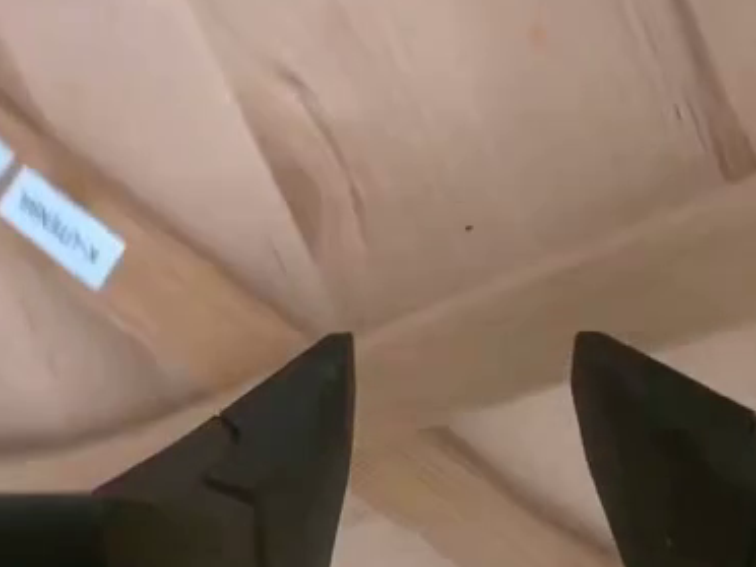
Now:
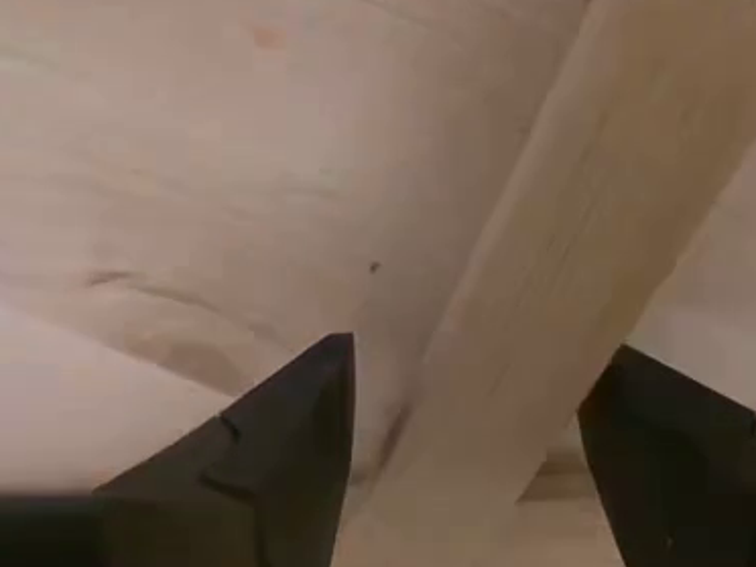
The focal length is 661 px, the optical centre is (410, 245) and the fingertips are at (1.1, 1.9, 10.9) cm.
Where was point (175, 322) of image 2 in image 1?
[304, 144]
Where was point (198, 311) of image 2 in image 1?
[327, 153]
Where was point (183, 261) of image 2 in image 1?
[351, 114]
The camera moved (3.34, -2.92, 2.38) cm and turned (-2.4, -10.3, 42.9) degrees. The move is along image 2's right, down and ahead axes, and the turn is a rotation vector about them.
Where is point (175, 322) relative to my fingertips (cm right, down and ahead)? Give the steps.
In image 1: (304, 144)
Lens distortion: small
Without the rotation = (304, 144) rotated by (2.4, 10.3, -42.9) degrees = (363, 176)
Disparity in x = 363 - 175 = 188 px
Pixels from centre = 363 - 410 = -47 px
Depth = (focal length * move right - pixels from centre * move ahead) / disparity = (661 * 3.34 - (-47) * 2.38) / 188 = (2207.74 - (-111.86)) / 188 = 2319.6 / 188 = 12.3 cm
Right of the camera = (x - centre x) * depth / focal length = (175 - 410) * 12.3 / 661 = -4.4 cm
Down from the camera = (y - centre y) * depth / focal length = (322 - 245) * 12.3 / 661 = 1.4 cm
From the fingertips = (right, down, depth) - fingertips = (-4.4, 1.4, 12.3) - (1.1, 1.9, 10.9) = (-5.5, -0.5, 1.4) cm
Is that point where the fingertips would close? no
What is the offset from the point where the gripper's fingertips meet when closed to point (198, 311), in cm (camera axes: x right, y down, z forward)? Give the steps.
In image 1: (327, 153)
Lens distortion: small
Without the rotation = (327, 153) rotated by (2.4, 10.3, -42.9) degrees = (386, 167)
Disparity in x = 386 - 198 = 188 px
Pixels from centre = 386 - 410 = -24 px
Depth = (focal length * move right - pixels from centre * move ahead) / disparity = (661 * 3.34 - (-24) * 2.38) / 188 = (2207.74 - (-57.12)) / 188 = 2264.86 / 188 = 12.0 cm
Right of the camera = (x - centre x) * depth / focal length = (198 - 410) * 12.0 / 661 = -3.8 cm
Down from the camera = (y - centre y) * depth / focal length = (311 - 245) * 12.0 / 661 = 1.2 cm
From the fingertips = (right, down, depth) - fingertips = (-3.8, 1.2, 12.0) - (1.1, 1.9, 10.9) = (-4.9, -0.7, 1.1) cm
Is that point where the fingertips would close? maybe
